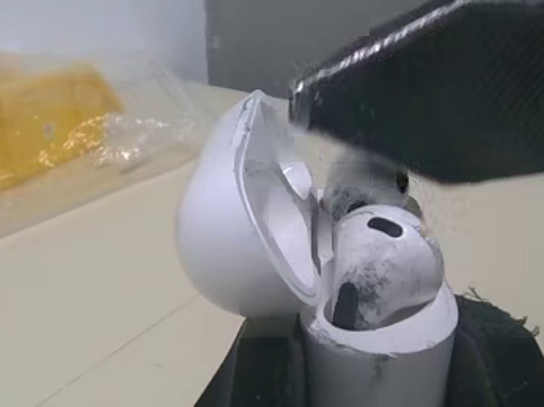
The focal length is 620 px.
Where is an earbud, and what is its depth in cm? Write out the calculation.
Position in the image: (387, 261)
Endpoints: (333, 265), (441, 271)
Span in pixels = sqrt((441 - 333)**2 + (271 - 265)**2) = 108 px
Actual span ~ 1.3 cm
Depth = focal length * actual span / span in pixels = 620 * 1.3 / 108 = 7.5 cm
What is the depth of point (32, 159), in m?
0.504
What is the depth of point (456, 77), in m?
0.087
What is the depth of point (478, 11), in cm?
8.5
